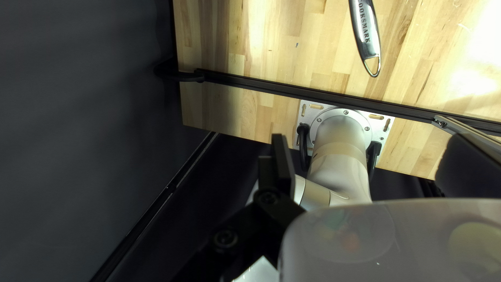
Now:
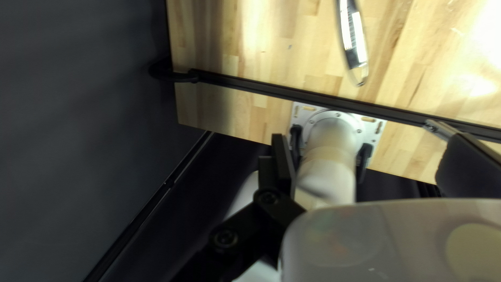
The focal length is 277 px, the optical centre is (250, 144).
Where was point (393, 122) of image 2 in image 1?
[401, 119]
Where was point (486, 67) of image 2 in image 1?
[494, 62]
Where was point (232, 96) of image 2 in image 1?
[239, 96]
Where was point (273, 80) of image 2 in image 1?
[280, 78]
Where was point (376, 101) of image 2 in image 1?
[384, 98]
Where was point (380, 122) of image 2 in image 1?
[388, 119]
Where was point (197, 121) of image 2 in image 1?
[202, 122]
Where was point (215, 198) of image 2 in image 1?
[219, 200]
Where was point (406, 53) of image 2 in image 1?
[413, 50]
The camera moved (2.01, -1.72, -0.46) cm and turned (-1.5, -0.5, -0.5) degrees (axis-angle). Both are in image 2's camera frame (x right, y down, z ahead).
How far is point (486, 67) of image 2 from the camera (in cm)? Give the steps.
Match in image 1: (494, 62)
Lens distortion: small
With the camera's turn undone = (494, 62) rotated by (1.5, 0.5, 0.5) degrees = (501, 56)
Shift in x = 501 - 486 = 15 px
Pixels from centre = 501 - 250 = 251 px
Depth = (focal length * move right - pixels from centre * move ahead) / shift = (277 * 2.01 - 251 * (-0.46)) / 15 = (556.77 - (-115.46)) / 15 = 672.23 / 15 = 44.8 cm
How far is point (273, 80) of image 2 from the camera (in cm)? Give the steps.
Match in image 1: (280, 78)
Lens distortion: small
With the camera's turn undone = (280, 78) rotated by (1.5, 0.5, 0.5) degrees = (283, 70)
Shift in x = 283 - 273 = 10 px
Pixels from centre = 283 - 250 = 33 px
Depth = (focal length * move right - pixels from centre * move ahead) / shift = (277 * 2.01 - 33 * (-0.46)) / 10 = (556.77 - (-15.18)) / 10 = 571.95 / 10 = 57.2 cm
